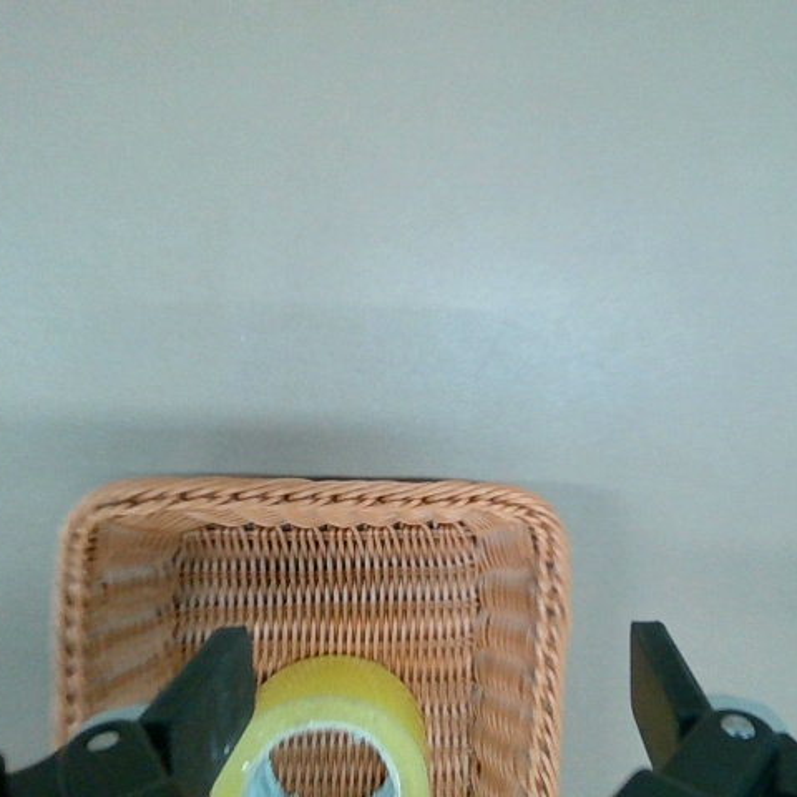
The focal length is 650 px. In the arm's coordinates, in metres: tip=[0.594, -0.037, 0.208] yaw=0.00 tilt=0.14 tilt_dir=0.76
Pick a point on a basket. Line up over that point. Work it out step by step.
Basket: pixel (312, 495)
Spot straight below the gripper: (426, 507)
Offset right in the picture ~ -0.055 m
Offset up in the picture ~ 0.013 m
Picture right, in the arm's axes = (cos(yaw), sin(yaw)) = (cos(0.00), sin(0.00)) = (1.000, 0.000)
Picture up, in the arm's axes = (-sin(yaw), cos(yaw)) = (0.000, 1.000)
Move = offset right * picture right + offset up * picture up = -0.055 * (1.000, 0.000) + 0.013 * (0.000, 1.000) = (-0.055, 0.013) m
Goal = tip + move = (0.594, -0.037) + (-0.055, 0.013) = (0.539, -0.024) m
Distance to move = sqrt((-0.055)**2 + 0.013**2) = 0.057 m
Lined up already (within 0.02 m)? 0.057 >= 0.02, so no
